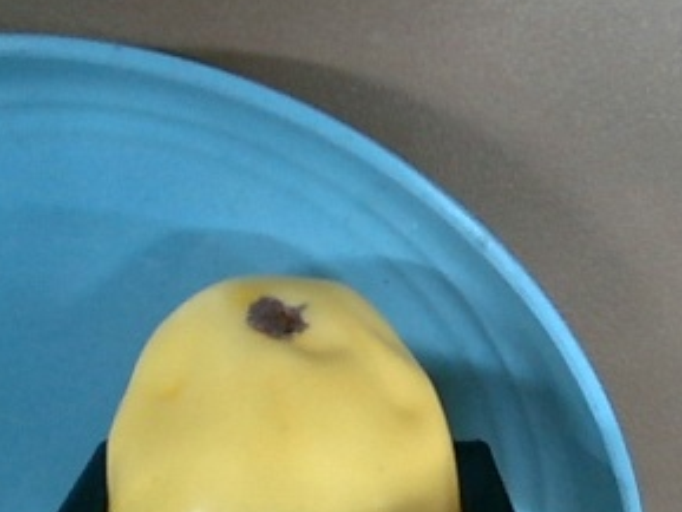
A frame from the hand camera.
### Has the point at x=256, y=359 got more than 7.3 centimetres of space between it and the camera?
yes

### dist the point at x=282, y=57 to the point at x=53, y=1? Use cm.
3.9

### How far does the point at x=38, y=425 lie from the point of view of this shot? Use cm.
17.4

### How far do you reckon the point at x=369, y=194 is from the point at x=307, y=373? Use cm.
3.4

### How far away does the point at x=53, y=1 sit from the point where this was shot? Use cm.
14.9

